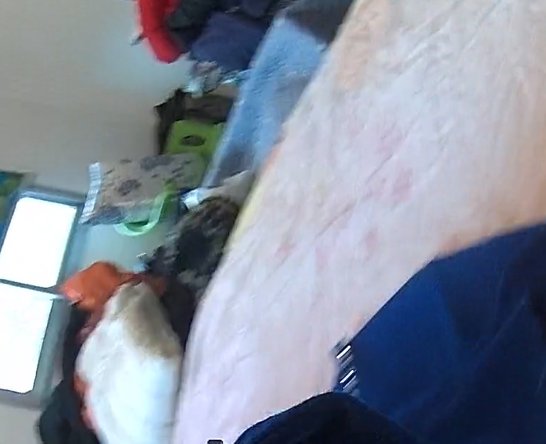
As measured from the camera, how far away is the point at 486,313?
0.186m

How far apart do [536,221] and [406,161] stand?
0.122 m

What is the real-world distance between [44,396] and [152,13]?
1.609 metres

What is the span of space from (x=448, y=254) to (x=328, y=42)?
521 millimetres

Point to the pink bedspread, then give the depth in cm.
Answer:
[526,60], 20.8 cm

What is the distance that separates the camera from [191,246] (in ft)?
2.581

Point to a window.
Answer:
(23,291)

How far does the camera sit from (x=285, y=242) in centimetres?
47.2

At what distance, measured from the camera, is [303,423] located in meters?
0.125

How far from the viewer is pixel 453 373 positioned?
7.46 inches

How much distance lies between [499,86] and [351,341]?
16.0 cm

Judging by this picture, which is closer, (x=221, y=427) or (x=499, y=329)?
(x=499, y=329)

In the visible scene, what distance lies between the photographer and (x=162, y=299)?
926 mm

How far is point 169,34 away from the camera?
165.1 cm

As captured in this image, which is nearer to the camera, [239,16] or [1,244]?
[239,16]

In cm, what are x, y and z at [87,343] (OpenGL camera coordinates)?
(-36.9, -23.5, -99.7)

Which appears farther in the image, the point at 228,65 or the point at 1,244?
the point at 1,244

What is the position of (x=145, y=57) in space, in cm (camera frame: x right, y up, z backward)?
(-61.2, 83.7, -253.4)

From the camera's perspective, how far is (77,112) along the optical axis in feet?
9.357
